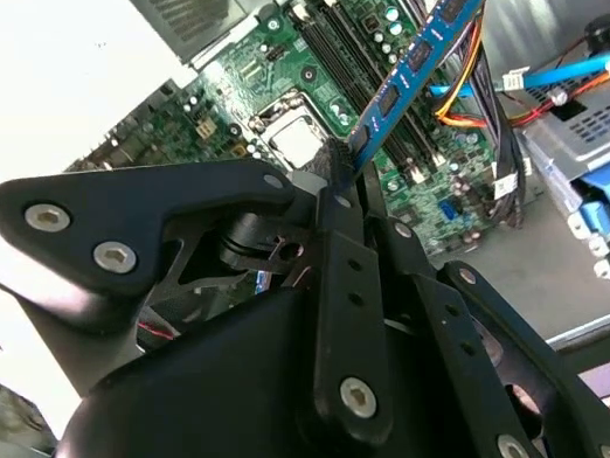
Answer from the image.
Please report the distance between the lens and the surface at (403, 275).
11.0 cm
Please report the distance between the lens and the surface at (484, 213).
35.9 cm
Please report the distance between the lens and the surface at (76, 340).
7.3 cm
